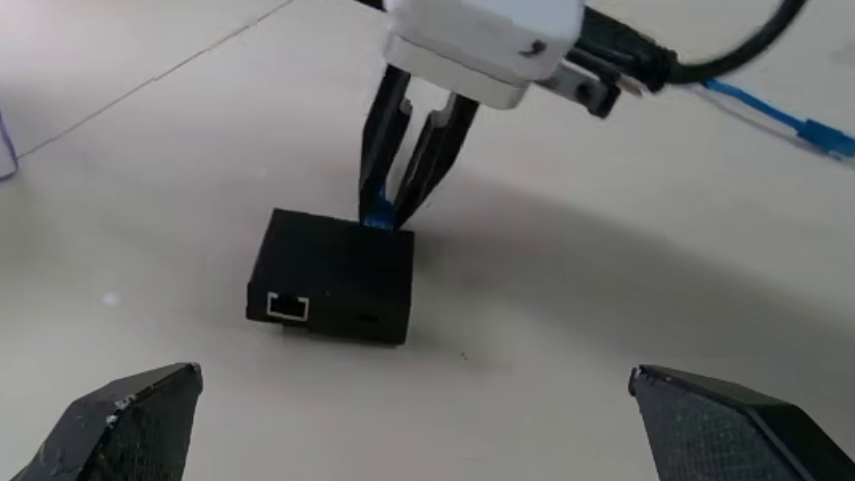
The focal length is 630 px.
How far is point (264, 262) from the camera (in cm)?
20.9
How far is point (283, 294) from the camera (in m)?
0.20
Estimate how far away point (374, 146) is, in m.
0.23
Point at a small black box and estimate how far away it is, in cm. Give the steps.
Position in the image: (333, 277)
Edge pixels: (256, 263), (410, 291)
Span in the image = √((410 − 256)² + (291 − 263)²) = 157 px
Actual span ≈ 5.2 cm
Distance from the camera = focal length × actual span / span in the image = 630 × 5.2 / 157 = 20.9 cm
